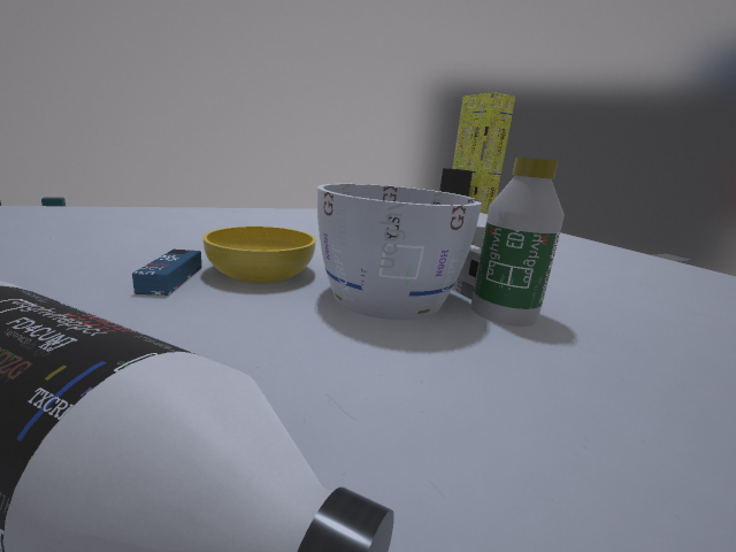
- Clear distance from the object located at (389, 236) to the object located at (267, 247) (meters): 0.019m
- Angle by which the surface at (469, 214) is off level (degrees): 88 degrees
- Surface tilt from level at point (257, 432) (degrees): 32 degrees
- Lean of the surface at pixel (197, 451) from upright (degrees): 58 degrees
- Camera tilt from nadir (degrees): 72 degrees
